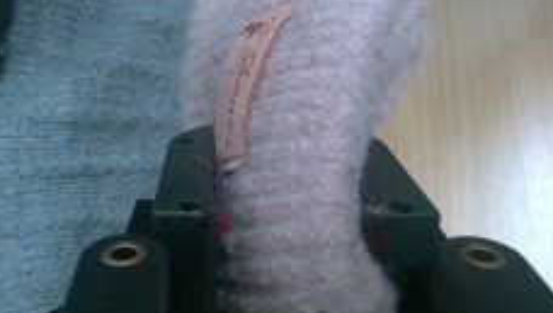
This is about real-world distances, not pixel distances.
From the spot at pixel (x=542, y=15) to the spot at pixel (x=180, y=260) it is 12 inches.
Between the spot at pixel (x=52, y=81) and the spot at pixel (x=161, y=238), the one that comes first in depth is the spot at pixel (x=161, y=238).
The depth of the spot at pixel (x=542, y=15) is 12 inches.
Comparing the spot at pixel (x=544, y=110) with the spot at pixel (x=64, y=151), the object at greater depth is the spot at pixel (x=544, y=110).
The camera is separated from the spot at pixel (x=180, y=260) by 3 inches.
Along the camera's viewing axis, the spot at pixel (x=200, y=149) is 4 inches out.
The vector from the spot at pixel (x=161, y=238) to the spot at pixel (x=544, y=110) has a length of 10 inches.
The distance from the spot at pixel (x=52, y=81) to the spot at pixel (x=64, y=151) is 1 inch.
